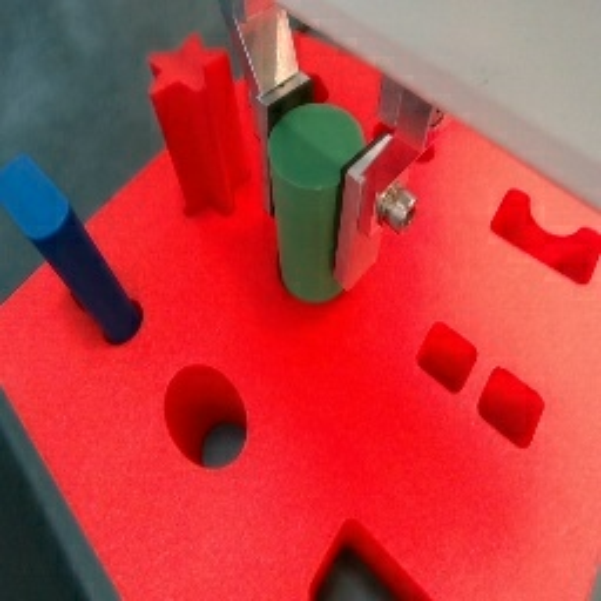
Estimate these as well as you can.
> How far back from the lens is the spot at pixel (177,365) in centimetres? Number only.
14.7
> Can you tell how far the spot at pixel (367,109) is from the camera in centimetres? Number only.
20.8
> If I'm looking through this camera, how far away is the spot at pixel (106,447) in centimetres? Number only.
13.5
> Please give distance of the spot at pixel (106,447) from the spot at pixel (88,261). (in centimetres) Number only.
5.2
